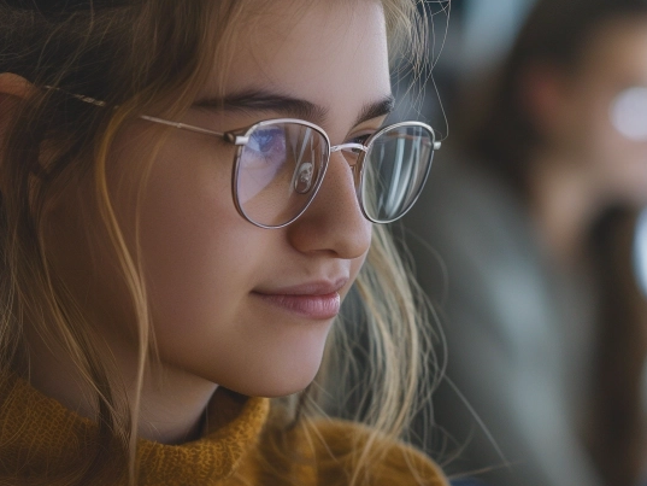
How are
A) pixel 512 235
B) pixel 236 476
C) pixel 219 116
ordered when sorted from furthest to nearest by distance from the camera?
1. pixel 512 235
2. pixel 236 476
3. pixel 219 116

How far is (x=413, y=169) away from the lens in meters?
1.01

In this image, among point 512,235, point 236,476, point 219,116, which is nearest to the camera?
point 219,116

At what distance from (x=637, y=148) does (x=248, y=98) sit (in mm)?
2108

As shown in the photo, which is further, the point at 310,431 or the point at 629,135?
the point at 629,135

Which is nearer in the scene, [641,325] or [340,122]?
[340,122]

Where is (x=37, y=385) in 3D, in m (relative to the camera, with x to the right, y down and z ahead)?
(-0.20, 0.10, 0.95)

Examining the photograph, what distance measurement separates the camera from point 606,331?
9.83 ft

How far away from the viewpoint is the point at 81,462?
0.91 meters

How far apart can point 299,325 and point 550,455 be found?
5.92ft

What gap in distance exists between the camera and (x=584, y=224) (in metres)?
2.95

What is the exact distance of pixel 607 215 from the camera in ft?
9.77

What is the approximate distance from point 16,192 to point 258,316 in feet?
0.64

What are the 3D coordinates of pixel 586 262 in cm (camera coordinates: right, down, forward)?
(58, 4, 300)

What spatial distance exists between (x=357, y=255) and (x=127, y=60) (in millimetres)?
208

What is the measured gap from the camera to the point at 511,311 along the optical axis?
271cm

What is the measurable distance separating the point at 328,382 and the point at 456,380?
1.38m

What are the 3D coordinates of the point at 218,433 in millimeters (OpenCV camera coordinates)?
(-75, 137, 957)

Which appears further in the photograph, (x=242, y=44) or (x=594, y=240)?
(x=594, y=240)

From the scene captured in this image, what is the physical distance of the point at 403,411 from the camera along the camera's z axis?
122cm

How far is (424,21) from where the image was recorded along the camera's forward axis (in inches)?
46.7

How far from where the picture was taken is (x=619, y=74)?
2.78m

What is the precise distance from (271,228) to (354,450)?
0.99 feet
